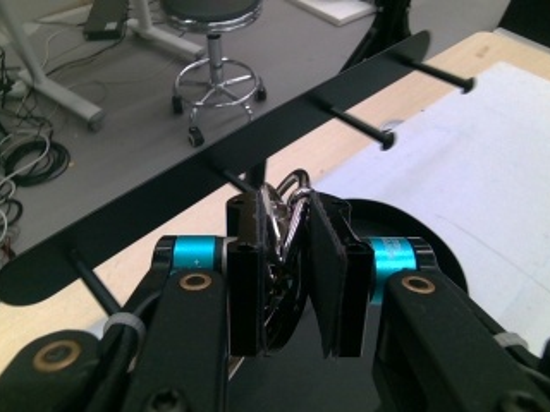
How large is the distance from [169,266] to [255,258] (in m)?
0.02

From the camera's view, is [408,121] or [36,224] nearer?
[408,121]

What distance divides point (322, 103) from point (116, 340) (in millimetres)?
155

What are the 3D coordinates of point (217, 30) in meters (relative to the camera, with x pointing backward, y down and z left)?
(-1.095, -0.523, 0.173)

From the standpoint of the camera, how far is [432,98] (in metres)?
0.52

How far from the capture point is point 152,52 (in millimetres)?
1815

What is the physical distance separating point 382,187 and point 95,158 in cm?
122.8

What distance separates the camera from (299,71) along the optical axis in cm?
175.5

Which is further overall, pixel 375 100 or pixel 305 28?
pixel 305 28

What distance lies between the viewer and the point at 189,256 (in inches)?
3.33

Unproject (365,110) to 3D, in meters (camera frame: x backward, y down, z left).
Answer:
(-0.510, -0.128, -0.120)

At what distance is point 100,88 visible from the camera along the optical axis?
5.284 feet

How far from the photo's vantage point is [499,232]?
375mm

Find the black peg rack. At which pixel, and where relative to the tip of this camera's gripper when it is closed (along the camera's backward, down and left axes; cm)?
(229, 162), offset (-4.8, -2.7, 2.2)

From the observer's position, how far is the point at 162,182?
0.466 ft

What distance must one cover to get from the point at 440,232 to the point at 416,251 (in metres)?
0.31

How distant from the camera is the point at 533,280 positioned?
0.34 meters

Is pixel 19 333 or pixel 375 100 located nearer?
pixel 19 333
